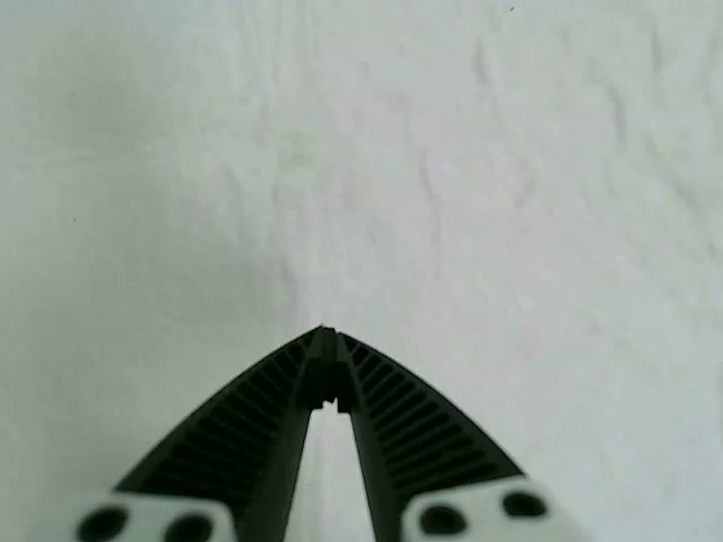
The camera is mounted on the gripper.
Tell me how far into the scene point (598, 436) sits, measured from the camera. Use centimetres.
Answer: roughly 16.4 cm
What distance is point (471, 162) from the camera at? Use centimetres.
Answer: roughly 17.2 cm
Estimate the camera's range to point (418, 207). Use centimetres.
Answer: roughly 17.5 cm
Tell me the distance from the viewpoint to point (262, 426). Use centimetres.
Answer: roughly 9.7 cm
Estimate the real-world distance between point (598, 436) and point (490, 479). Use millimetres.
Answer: roughly 101 mm
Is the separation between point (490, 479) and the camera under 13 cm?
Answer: yes
